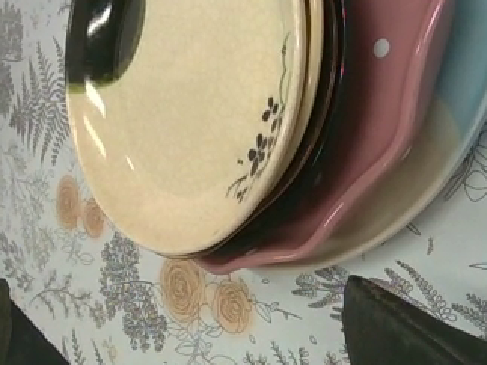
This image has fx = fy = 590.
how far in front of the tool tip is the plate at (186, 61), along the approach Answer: About 12.4 cm along the axis.
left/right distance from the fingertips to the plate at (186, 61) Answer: 0.3 cm to the right, approximately.
